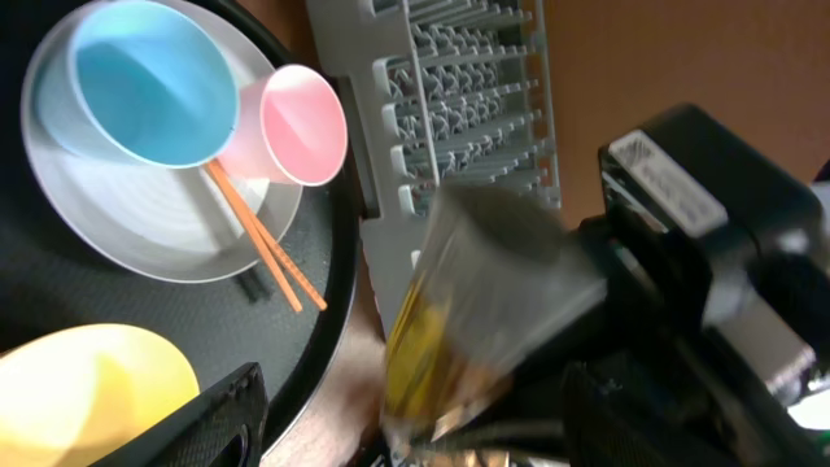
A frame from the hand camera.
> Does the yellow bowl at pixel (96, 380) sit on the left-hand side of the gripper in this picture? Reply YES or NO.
YES
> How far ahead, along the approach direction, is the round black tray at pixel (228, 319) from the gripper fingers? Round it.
0.19 m
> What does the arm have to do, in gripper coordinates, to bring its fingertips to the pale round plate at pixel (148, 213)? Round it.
0.17 m left, 0.04 m down and 0.18 m forward
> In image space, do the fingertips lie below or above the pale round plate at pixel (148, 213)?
below
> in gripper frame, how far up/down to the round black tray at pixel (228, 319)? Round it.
0.13 m down
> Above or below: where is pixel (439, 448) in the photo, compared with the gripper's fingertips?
below
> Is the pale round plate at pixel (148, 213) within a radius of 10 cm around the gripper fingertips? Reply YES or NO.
NO
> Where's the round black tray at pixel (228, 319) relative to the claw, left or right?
left
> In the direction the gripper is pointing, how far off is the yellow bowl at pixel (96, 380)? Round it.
0.11 m
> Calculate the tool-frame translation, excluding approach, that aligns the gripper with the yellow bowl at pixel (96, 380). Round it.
0.19 m left and 0.11 m down
